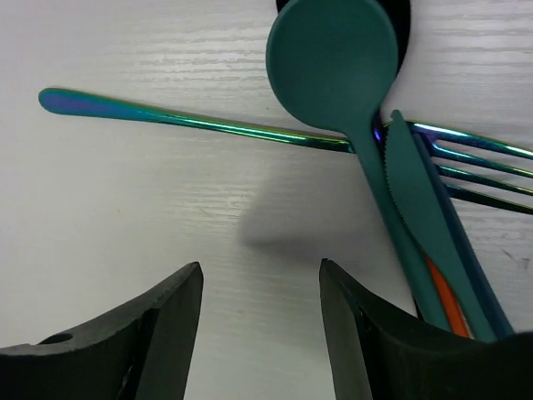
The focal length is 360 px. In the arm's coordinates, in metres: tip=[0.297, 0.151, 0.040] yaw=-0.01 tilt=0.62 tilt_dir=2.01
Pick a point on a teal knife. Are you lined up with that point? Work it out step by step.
Teal knife: at (415, 201)
Where the gripper would land if lowered straight down: (273, 252)
Offset right in the picture ≈ 0.057 m
Offset up in the picture ≈ 0.031 m
Picture right, in the arm's axes = (cos(yaw), sin(yaw)) = (cos(-0.01), sin(-0.01)) = (1.000, -0.010)
Picture up, in the arm's axes = (-sin(yaw), cos(yaw)) = (0.010, 1.000)
Move = offset right · picture right + offset up · picture up = 0.057 · (1.000, -0.010) + 0.031 · (0.010, 1.000) = (0.057, 0.030) m
Target = tip + move = (0.297, 0.151) + (0.057, 0.030) = (0.354, 0.181) m
Distance to move = √(0.057² + 0.030²) = 0.064 m
Lined up (within 0.02 m)? 0.064 ≥ 0.02, so no
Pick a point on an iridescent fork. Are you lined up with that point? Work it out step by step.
Iridescent fork: at (208, 124)
Where the gripper would land if lowered straight down: (273, 252)
Offset right in the picture ≈ -0.026 m
Offset up in the picture ≈ 0.057 m
Picture right, in the arm's axes = (cos(yaw), sin(yaw)) = (cos(-0.01), sin(-0.01)) = (1.000, -0.010)
Picture up, in the arm's axes = (-sin(yaw), cos(yaw)) = (0.010, 1.000)
Move = offset right · picture right + offset up · picture up = -0.026 · (1.000, -0.010) + 0.057 · (0.010, 1.000) = (-0.025, 0.057) m
Target = tip + move = (0.297, 0.151) + (-0.025, 0.057) = (0.272, 0.208) m
Distance to move = √((-0.025)² + 0.057²) = 0.062 m
Lined up (within 0.02 m)? 0.062 ≥ 0.02, so no
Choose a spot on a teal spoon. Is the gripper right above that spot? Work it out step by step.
Teal spoon: at (334, 56)
Where the gripper would land if lowered straight down: (273, 252)
Offset right in the picture ≈ 0.027 m
Offset up in the picture ≈ 0.078 m
Picture right, in the arm's axes = (cos(yaw), sin(yaw)) = (cos(-0.01), sin(-0.01)) = (1.000, -0.010)
Picture up, in the arm's axes = (-sin(yaw), cos(yaw)) = (0.010, 1.000)
Move = offset right · picture right + offset up · picture up = 0.027 · (1.000, -0.010) + 0.078 · (0.010, 1.000) = (0.028, 0.078) m
Target = tip + move = (0.297, 0.151) + (0.028, 0.078) = (0.325, 0.229) m
Distance to move = √(0.028² + 0.078²) = 0.083 m
Lined up (within 0.02 m)? 0.083 ≥ 0.02, so no
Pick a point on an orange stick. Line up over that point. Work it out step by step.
Orange stick: at (444, 306)
Where the gripper would land if lowered straight down: (273, 252)
Offset right in the picture ≈ 0.072 m
Offset up in the picture ≈ -0.012 m
Picture right, in the arm's axes = (cos(yaw), sin(yaw)) = (cos(-0.01), sin(-0.01)) = (1.000, -0.010)
Picture up, in the arm's axes = (-sin(yaw), cos(yaw)) = (0.010, 1.000)
Move = offset right · picture right + offset up · picture up = 0.072 · (1.000, -0.010) + (-0.012) · (0.010, 1.000) = (0.072, -0.013) m
Target = tip + move = (0.297, 0.151) + (0.072, -0.013) = (0.369, 0.138) m
Distance to move = √(0.072² + (-0.013)²) = 0.073 m
Lined up before the move (within 0.02 m)? 0.073 ≥ 0.02, so no
